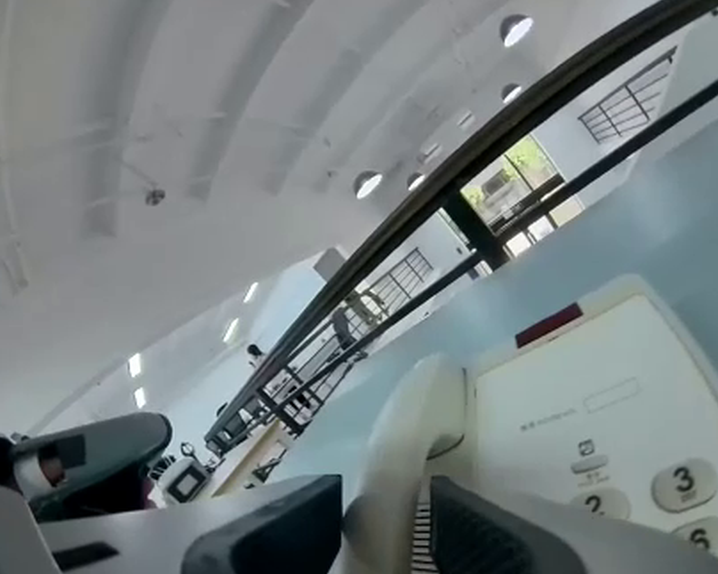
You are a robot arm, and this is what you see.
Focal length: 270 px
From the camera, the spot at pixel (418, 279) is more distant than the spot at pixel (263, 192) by 1.96 m.
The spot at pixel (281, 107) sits 3.84 m from the camera.
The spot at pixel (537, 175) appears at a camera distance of 6.22 m.
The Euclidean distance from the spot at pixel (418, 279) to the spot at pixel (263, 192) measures 4.34 m.
